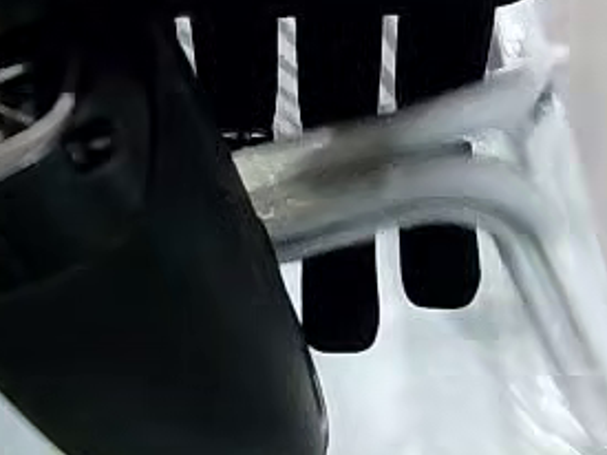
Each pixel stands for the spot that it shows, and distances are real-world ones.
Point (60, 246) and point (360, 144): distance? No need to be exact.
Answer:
2 in
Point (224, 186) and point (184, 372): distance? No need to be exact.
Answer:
1 in
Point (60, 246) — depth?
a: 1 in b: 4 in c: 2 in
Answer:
c
